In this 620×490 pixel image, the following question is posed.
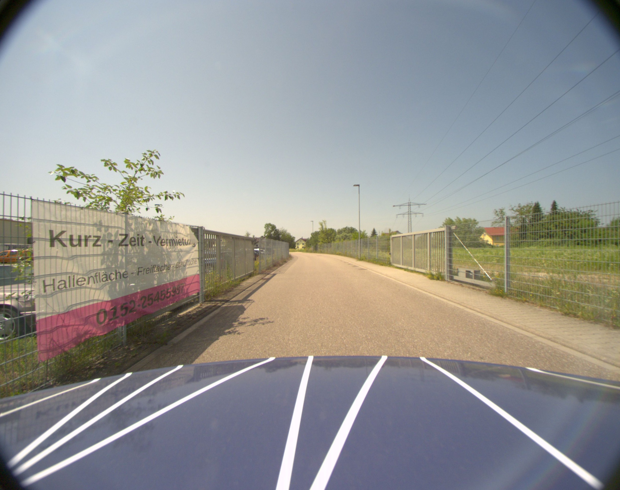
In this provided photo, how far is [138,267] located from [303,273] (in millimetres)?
10089

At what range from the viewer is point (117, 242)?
3.29 meters

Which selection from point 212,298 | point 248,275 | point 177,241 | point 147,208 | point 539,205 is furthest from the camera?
point 539,205

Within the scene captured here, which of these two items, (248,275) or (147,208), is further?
(248,275)

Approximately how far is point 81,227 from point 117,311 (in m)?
1.31

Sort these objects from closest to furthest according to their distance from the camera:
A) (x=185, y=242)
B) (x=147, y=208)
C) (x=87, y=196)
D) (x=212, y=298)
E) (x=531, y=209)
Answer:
(x=87, y=196) → (x=147, y=208) → (x=185, y=242) → (x=212, y=298) → (x=531, y=209)

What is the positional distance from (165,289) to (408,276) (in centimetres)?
982

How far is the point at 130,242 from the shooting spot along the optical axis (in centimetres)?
353

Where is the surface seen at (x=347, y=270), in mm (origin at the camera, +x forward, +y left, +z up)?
(13971, -2319, -1465)

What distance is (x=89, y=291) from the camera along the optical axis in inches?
114

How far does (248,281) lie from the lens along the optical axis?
409 inches

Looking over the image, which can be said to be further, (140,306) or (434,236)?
(434,236)

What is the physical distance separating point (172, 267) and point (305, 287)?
201 inches

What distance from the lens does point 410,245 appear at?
11.7m

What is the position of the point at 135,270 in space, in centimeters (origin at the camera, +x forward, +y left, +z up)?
(362, 293, -37)

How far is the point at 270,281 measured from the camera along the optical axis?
1047 centimetres

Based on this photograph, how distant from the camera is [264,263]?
1370 centimetres

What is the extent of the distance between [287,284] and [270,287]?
86 cm

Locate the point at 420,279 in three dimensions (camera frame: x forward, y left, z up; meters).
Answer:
(9.62, -4.83, -1.39)

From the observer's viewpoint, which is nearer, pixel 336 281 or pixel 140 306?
pixel 140 306

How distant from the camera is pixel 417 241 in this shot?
10898 millimetres

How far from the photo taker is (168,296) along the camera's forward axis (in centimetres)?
448

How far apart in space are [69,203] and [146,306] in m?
2.03
